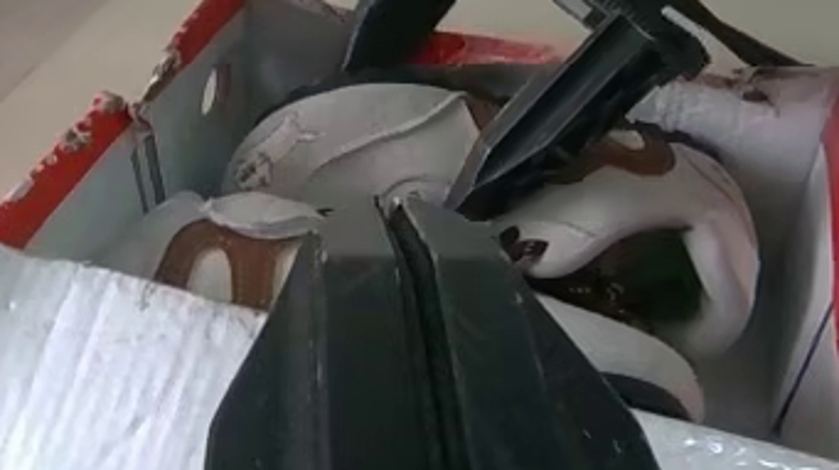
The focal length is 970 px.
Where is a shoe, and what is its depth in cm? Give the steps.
Location: (638, 232)
Edges: (545, 185), (757, 282)
Apparent size = sqrt((757 - 545)^2 + (282 - 185)^2) = 233 px
True size: about 5.8 cm
Distance from the camera = focal length * true size / apparent size = 970 * 5.8 / 233 = 24.1 cm
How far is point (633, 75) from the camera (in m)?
0.23
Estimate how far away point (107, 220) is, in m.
0.24
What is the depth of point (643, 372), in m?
0.21
